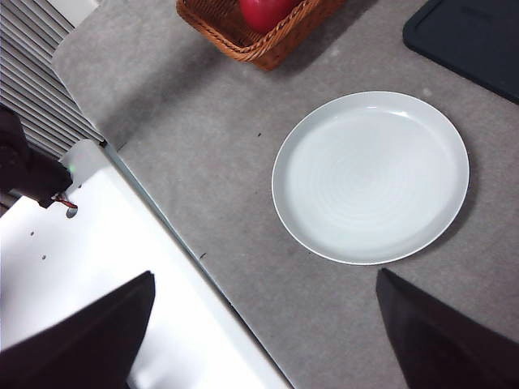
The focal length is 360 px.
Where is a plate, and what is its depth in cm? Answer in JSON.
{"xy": [370, 174], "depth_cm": 36.8}
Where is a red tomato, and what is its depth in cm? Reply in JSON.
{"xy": [262, 14], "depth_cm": 44.3}
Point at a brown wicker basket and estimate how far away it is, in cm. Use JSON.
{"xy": [216, 18], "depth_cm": 53.5}
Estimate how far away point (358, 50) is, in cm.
43.8
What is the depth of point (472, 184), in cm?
33.3
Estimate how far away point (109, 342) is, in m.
0.093
